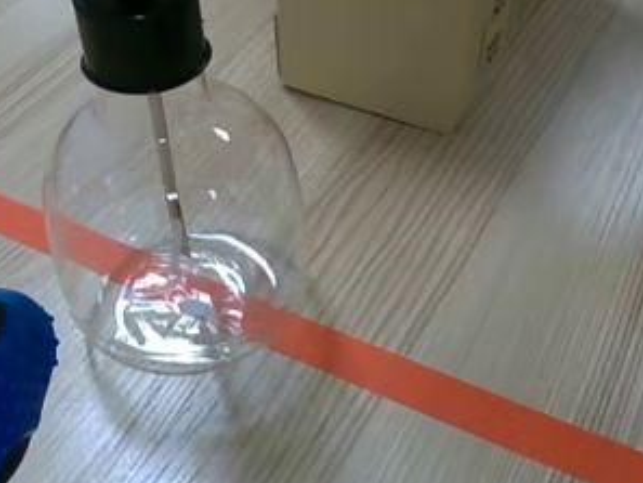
Estimate how far from the lens the surface at (349, 273) is.
A: 35.8 centimetres
B: 58.4 centimetres
C: 22.0 centimetres
Answer: A
Estimate how far from the lens the surface at (219, 317) is.
A: 30.6 centimetres
B: 14.7 centimetres
Answer: A
Estimate how far from the lens the surface at (100, 37) is.
A: 24.8 centimetres
B: 12.8 centimetres
Answer: A
Estimate how far from the lens the surface at (156, 55) is.
A: 14.4 centimetres
B: 8.2 centimetres
C: 25.3 centimetres
D: 4.7 centimetres
Answer: C
Estimate how far from the lens the surface at (245, 325) is.
A: 127.0 centimetres
B: 31.7 centimetres
C: 254.2 centimetres
D: 63.5 centimetres
Answer: B
Estimate how far from the lens the surface at (366, 388) is.
A: 31.7 centimetres
B: 54.7 centimetres
Answer: A
Are the camera and the surface at (628, 111) separated by more than 100 centimetres?
A: No
B: Yes
Answer: A
